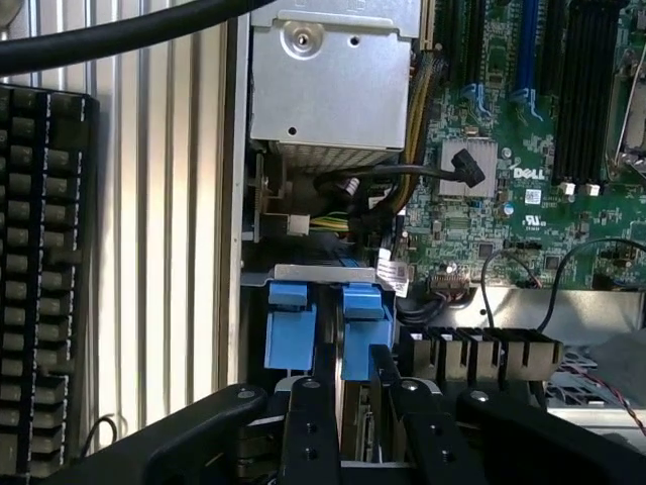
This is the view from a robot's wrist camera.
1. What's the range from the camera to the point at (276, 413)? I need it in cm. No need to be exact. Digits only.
10
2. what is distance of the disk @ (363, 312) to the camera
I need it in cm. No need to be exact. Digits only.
17
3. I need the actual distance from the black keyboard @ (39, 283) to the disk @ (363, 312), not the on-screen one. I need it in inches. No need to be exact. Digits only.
10
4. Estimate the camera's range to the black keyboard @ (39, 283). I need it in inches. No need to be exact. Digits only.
11
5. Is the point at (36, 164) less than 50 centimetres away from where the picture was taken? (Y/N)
Y
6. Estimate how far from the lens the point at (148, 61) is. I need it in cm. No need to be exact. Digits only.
31
